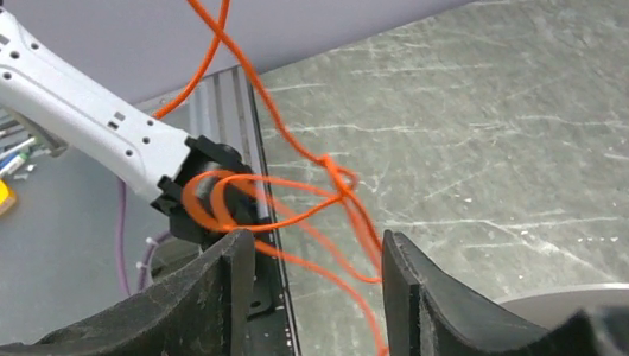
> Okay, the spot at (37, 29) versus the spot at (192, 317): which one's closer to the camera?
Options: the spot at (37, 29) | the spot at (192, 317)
the spot at (192, 317)
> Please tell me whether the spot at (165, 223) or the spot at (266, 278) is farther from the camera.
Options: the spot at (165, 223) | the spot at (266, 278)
the spot at (165, 223)
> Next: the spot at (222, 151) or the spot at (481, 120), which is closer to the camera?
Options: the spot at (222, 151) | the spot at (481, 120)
the spot at (222, 151)
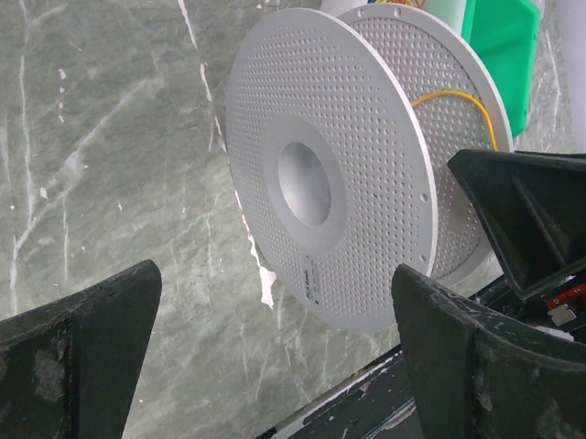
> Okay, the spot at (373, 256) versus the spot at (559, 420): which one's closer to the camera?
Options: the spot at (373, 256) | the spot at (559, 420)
the spot at (559, 420)
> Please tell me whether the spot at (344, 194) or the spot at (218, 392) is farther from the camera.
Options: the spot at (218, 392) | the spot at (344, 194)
the spot at (218, 392)
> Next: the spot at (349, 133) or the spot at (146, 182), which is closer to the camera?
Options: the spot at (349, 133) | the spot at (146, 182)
the spot at (349, 133)
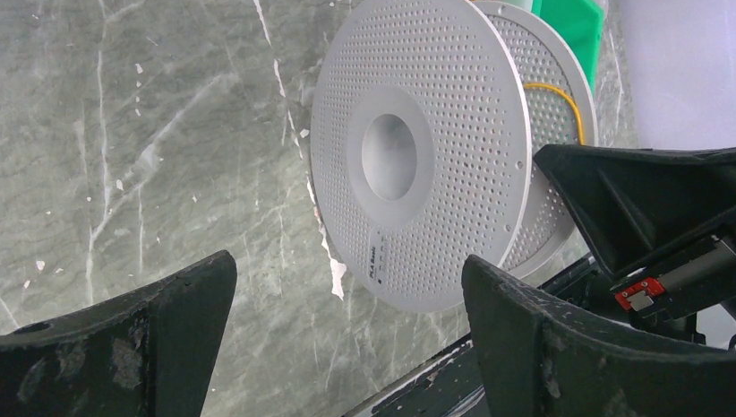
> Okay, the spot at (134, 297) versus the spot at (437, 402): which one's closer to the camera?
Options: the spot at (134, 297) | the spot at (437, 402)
the spot at (134, 297)
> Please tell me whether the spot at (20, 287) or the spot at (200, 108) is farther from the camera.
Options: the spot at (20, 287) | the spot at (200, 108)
the spot at (200, 108)
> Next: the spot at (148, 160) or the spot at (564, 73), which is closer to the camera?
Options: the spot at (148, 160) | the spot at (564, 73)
the spot at (564, 73)
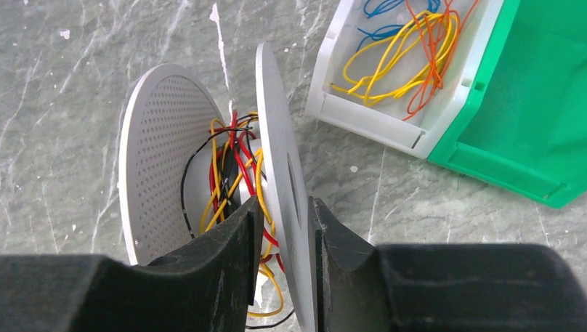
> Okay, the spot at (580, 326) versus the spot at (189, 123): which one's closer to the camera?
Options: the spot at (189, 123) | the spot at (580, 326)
the spot at (580, 326)
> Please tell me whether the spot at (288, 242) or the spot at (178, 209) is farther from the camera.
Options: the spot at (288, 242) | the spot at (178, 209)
the spot at (178, 209)
